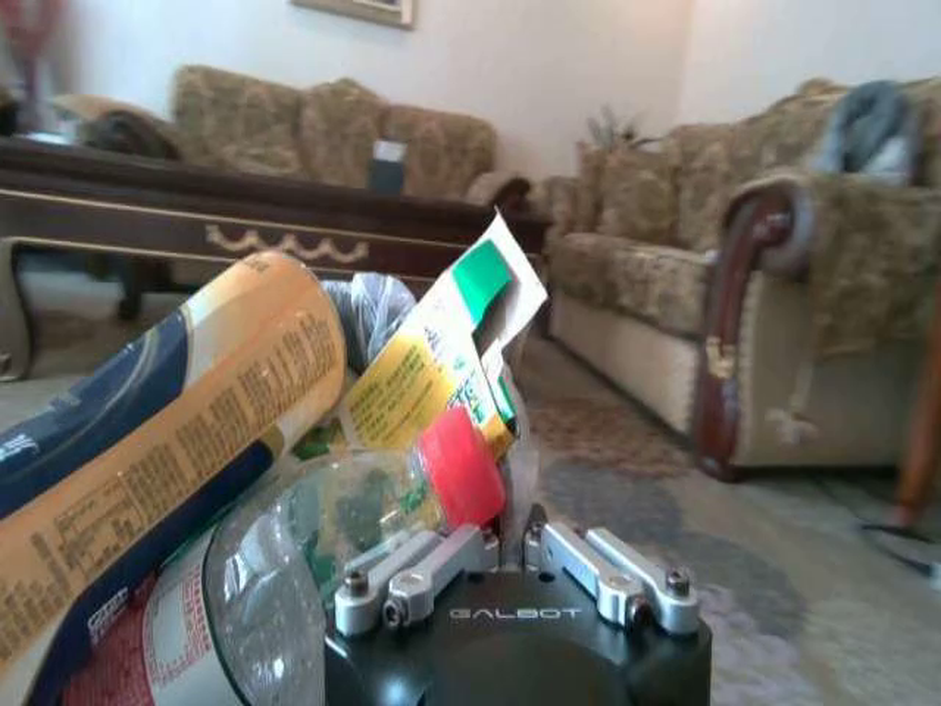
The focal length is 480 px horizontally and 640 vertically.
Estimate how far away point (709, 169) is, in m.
2.368
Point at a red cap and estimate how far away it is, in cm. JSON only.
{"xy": [459, 459], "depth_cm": 15.9}
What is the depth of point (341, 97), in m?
3.119
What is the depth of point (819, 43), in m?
2.714
